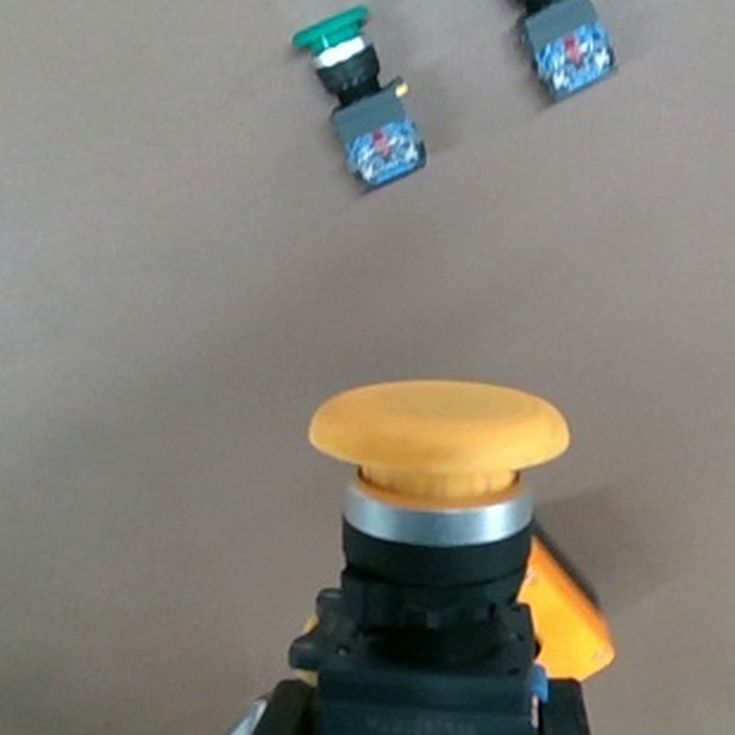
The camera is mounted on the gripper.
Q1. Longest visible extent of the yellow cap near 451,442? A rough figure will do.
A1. Around 4 centimeters.

